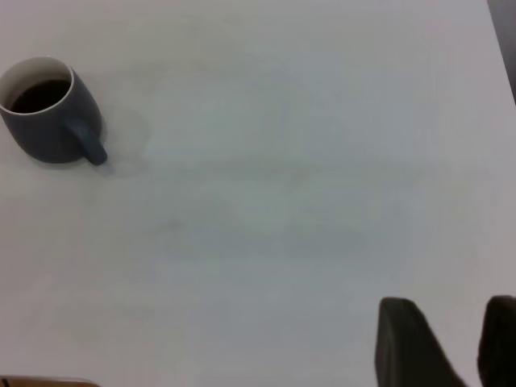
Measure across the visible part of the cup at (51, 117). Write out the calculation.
Physical span ≈ 9.2 cm
Opposite edges: (15, 140), (90, 94)
Apparent span = sqrt((90 - 15)^2 + (140 - 94)^2) = 88 px
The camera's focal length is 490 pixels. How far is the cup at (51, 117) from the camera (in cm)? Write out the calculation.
Depth = focal length * physical span / apparent span = 490 * 9.2 / 88 = 51.2 cm
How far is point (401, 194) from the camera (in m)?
0.540
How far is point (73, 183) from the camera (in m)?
0.544
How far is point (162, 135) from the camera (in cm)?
57.7
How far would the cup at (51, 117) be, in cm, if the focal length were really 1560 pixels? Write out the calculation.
Depth = focal length * physical span / apparent span = 1560 * 9.2 / 88 = 163.1 cm
